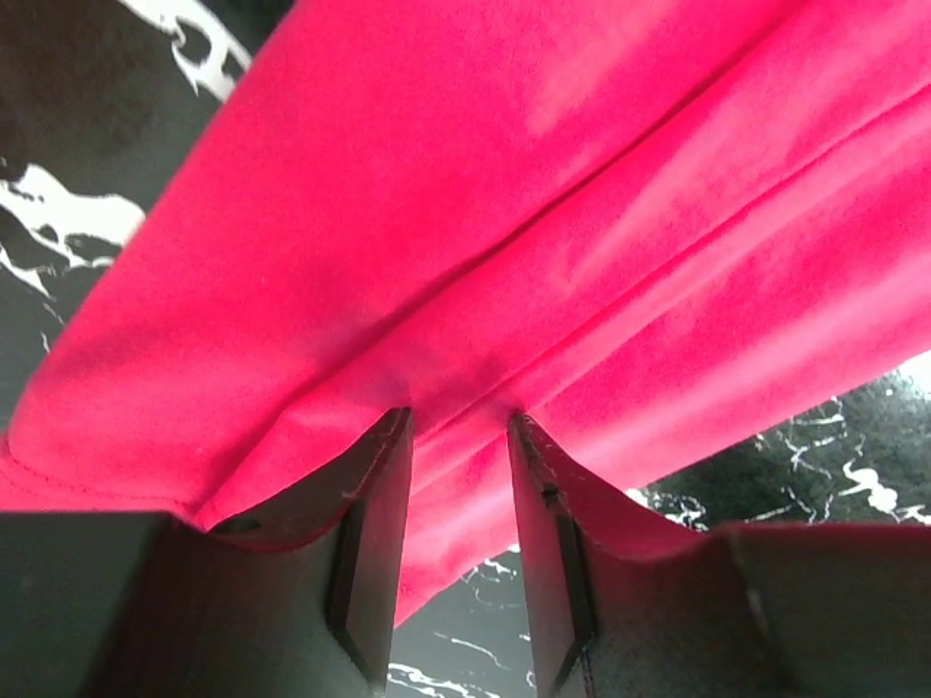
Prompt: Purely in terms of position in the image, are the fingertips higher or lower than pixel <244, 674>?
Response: higher

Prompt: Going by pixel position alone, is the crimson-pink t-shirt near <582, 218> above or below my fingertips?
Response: above

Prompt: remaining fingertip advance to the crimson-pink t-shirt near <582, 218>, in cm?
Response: 1.7 cm

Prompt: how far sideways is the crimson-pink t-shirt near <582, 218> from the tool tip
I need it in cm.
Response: right: 2.6 cm

